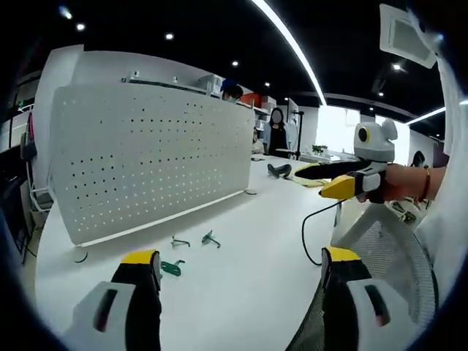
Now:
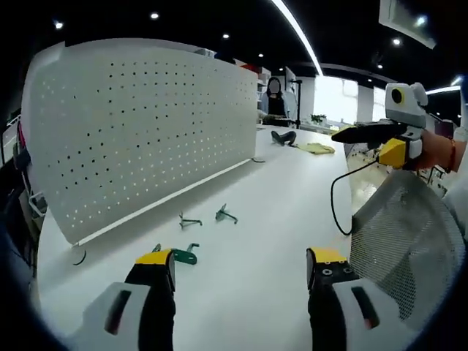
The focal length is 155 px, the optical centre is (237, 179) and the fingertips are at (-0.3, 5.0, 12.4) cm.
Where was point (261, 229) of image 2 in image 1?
[239, 255]
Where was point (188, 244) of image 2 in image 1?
[176, 260]
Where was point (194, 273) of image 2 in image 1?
[178, 284]
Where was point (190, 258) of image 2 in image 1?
[175, 270]
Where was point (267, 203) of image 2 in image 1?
[249, 233]
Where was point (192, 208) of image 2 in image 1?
[183, 231]
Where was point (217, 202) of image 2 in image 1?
[205, 228]
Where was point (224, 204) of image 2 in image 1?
[211, 230]
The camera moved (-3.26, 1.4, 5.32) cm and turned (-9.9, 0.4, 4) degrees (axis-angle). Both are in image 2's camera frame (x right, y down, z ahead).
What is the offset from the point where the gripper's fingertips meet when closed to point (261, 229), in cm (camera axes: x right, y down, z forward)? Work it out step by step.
Same point in image 1: (239, 255)
Lens distortion: small
Corrected for the turn = (239, 255) rotated by (9.9, -0.4, -4) degrees = (242, 224)
Disparity in x = 242 − 261 = -19 px
Pixels from centre = 242 − 237 = 5 px
Depth = (focal length × move right − pixels from centre × move ahead) ÷ disparity = (155 × (-3.26) − 5 × 5.32) ÷ (-19) = (-505.3 − 26.6) ÷ (-19) = -531.9 ÷ (-19) = 28.0 cm
Right of the camera ≈ 4.5 cm
Down from the camera ≈ 9.6 cm
From the fingertips = (right, down, depth) − fingertips = (4.5, 9.6, 28.0) − (-0.3, 5.0, 12.4) = (4.8, 4.6, 15.6) cm
Between the fingers? no
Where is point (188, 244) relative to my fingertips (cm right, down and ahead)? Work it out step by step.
Same point in image 1: (176, 260)
Lens distortion: too large to triangulate
Estimated depth ≈ 24.4 cm
Right of the camera ≈ -8.6 cm
Down from the camera ≈ 11.5 cm
From the fingertips = (right, down, depth) − fingertips = (-8.6, 11.5, 24.4) − (-0.3, 5.0, 12.4) = (-8.3, 6.5, 12.0) cm
Between the fingers? no
